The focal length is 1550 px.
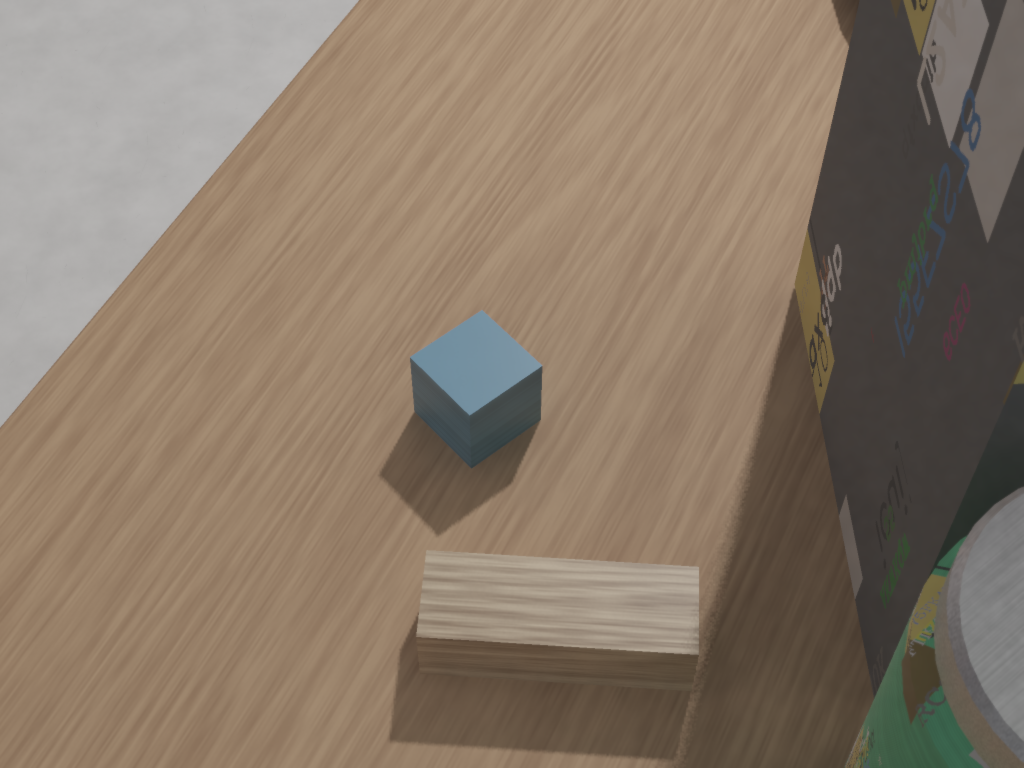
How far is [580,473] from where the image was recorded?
1.593 ft

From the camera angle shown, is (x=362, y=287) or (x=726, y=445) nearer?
(x=726, y=445)

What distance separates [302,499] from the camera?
1.573 ft

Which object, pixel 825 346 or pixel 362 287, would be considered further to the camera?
pixel 362 287

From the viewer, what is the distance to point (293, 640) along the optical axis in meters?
0.45

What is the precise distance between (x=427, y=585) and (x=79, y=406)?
0.464 feet

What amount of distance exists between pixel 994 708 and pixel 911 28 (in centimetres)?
17.8

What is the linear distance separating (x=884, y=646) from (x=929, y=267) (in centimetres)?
11.3

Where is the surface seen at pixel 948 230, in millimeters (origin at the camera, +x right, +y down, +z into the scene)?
(101, -35, 358)

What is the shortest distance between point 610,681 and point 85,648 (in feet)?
0.50

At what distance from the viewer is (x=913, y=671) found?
309mm

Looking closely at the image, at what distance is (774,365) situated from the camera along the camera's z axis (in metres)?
0.51

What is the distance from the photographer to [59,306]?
1.49m

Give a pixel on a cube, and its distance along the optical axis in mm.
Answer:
(476,388), 469 mm

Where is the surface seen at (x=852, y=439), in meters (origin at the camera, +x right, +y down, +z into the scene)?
(0.100, 0.016, 0.455)

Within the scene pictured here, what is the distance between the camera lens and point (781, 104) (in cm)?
58.5

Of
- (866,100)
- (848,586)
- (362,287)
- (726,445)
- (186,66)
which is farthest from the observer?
(186,66)

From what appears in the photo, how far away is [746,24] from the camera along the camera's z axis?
612 mm
